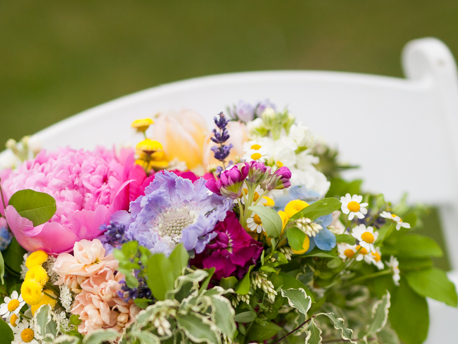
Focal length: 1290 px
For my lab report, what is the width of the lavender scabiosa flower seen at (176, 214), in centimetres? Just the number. 8.2
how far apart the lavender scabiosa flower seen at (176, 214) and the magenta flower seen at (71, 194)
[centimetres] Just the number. 8.9
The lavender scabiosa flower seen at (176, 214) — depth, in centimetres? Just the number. 100.4
